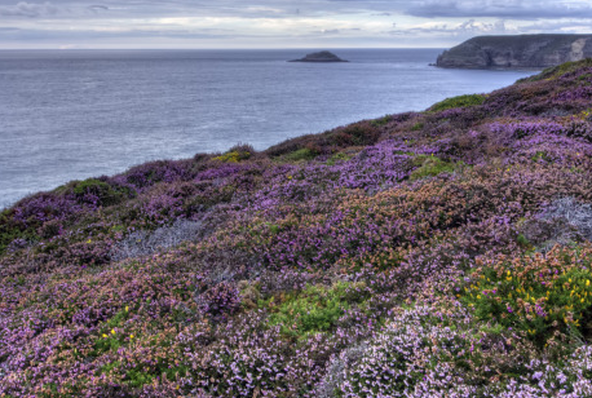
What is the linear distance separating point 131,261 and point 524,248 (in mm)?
8676

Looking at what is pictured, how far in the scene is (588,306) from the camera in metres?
5.50

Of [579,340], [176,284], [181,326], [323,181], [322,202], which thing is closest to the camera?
[579,340]

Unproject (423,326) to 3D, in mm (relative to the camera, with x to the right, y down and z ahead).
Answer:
(1622, 1594, 6060)

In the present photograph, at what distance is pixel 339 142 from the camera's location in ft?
80.7

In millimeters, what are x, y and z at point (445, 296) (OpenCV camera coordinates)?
(2121, 1363, 6712)

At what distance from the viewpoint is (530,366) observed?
15.5 feet

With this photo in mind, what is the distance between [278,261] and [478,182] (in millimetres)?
4907

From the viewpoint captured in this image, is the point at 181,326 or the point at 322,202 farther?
the point at 322,202

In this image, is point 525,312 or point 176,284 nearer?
point 525,312

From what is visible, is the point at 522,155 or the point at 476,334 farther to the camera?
the point at 522,155

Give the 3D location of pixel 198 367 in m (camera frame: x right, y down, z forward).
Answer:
(-1.31, 2.27, 6.74)

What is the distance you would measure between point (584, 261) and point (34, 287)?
37.8 ft

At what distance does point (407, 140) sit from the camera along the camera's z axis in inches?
798

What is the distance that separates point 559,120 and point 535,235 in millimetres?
11638

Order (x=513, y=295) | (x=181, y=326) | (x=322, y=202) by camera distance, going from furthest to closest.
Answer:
1. (x=322, y=202)
2. (x=181, y=326)
3. (x=513, y=295)

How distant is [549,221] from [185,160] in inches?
787

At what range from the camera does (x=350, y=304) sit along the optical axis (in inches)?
302

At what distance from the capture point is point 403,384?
5.25m

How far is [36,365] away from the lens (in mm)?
7766

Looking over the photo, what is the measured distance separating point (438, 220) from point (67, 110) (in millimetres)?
76207

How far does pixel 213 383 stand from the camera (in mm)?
6511

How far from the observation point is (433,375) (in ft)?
16.4
